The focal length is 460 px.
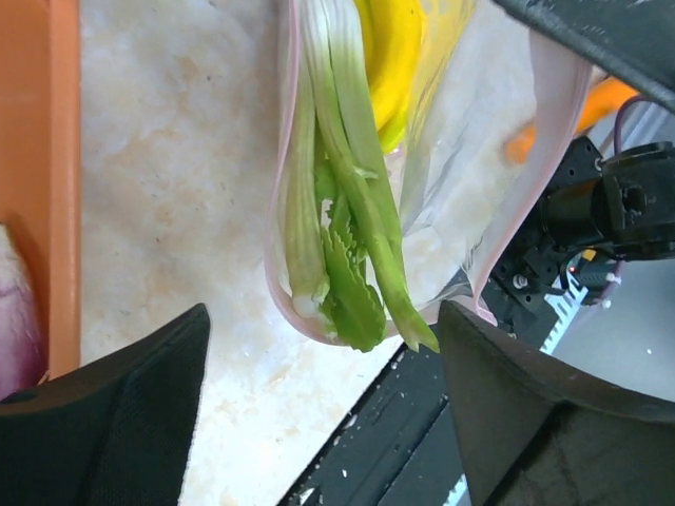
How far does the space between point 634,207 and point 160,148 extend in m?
0.354

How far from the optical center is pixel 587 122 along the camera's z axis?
0.476 metres

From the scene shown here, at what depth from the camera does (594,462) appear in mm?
64

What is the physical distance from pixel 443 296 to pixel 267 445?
0.194 meters

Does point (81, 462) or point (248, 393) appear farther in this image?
point (248, 393)

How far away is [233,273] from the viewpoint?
0.337 metres

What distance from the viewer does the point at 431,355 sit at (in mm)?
398

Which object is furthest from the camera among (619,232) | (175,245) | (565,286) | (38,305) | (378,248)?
(565,286)

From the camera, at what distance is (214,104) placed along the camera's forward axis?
13.42 inches

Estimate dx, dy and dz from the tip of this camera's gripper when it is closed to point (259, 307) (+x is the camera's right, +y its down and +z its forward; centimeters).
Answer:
(-5.5, 2.2, 19.4)

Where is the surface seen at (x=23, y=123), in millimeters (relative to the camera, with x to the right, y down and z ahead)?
(-192, -79, 271)

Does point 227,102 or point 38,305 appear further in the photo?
point 227,102

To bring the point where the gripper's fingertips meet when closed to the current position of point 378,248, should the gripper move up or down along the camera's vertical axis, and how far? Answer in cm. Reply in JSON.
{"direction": "up", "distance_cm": 2.1}

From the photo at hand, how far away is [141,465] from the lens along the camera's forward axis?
0.090 metres

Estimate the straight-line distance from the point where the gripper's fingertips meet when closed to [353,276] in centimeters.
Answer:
3.1

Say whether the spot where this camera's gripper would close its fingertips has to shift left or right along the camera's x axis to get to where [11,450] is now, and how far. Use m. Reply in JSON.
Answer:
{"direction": "left", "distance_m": 0.035}

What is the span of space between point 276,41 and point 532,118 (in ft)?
0.898

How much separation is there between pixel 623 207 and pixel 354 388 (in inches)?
9.94

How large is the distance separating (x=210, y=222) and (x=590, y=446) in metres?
0.302

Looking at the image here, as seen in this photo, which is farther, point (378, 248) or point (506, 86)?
point (506, 86)

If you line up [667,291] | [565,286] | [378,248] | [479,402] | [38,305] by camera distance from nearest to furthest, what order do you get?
[479,402]
[378,248]
[38,305]
[565,286]
[667,291]

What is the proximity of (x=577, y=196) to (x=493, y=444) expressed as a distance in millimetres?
371

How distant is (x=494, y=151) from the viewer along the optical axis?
1.474ft

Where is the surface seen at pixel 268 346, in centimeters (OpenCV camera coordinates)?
(-5.3, 7.1, 34.4)

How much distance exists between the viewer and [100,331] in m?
0.298

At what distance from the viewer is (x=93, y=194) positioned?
0.302 meters

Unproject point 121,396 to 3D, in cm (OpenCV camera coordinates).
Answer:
(-3.9, 2.6, 8.1)
